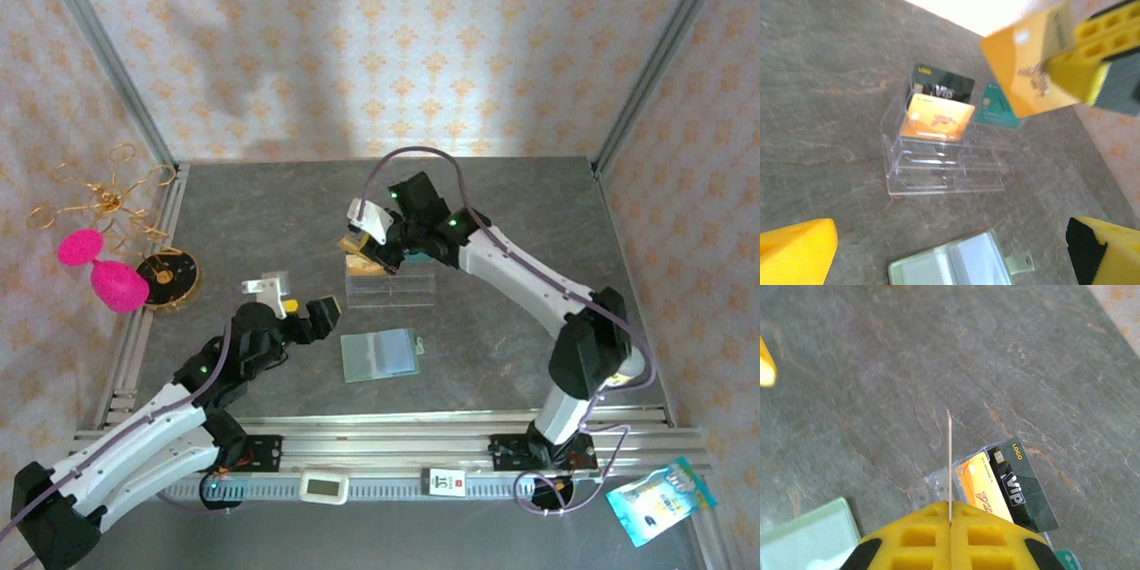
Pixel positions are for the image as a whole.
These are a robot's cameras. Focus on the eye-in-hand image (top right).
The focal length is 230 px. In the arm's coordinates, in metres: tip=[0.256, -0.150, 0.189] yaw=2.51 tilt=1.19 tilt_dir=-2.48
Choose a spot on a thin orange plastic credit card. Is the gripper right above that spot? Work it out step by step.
Thin orange plastic credit card: at (1027, 71)
Spot straight below the gripper: (846, 280)
Offset right in the image ≈ 0.051 m
Offset up in the image ≈ 0.112 m
Image right, in the arm's axes = (cos(yaw), sin(yaw)) = (cos(2.51), sin(2.51)) = (-0.807, 0.590)
Image up, in the arm's axes = (-sin(yaw), cos(yaw)) = (-0.590, -0.807)
Move = offset right × image right + offset up × image up = 0.051 × (-0.807, 0.590) + 0.112 × (-0.590, -0.807) = (-0.107, -0.060) m
New position = tip + move = (0.256, -0.150) + (-0.107, -0.060) = (0.149, -0.210) m
Length of the move = √((-0.107)² + (-0.060)²) = 0.123 m
Lined up (within 0.02 m)? 0.123 ≥ 0.02, so no
